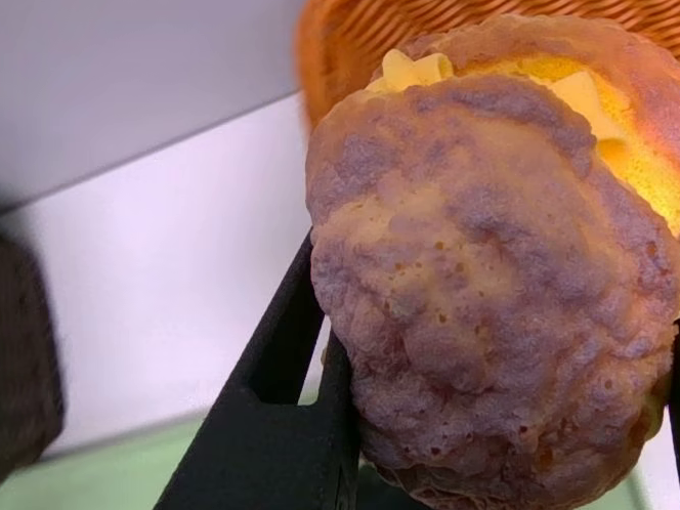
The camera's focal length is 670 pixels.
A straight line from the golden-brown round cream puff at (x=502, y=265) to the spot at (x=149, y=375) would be 36cm long.
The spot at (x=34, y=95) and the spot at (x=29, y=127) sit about 4cm from each other.
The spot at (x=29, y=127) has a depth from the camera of 38cm.
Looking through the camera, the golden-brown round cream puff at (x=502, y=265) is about 8cm away.
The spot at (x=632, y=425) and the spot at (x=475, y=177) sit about 4cm from each other.
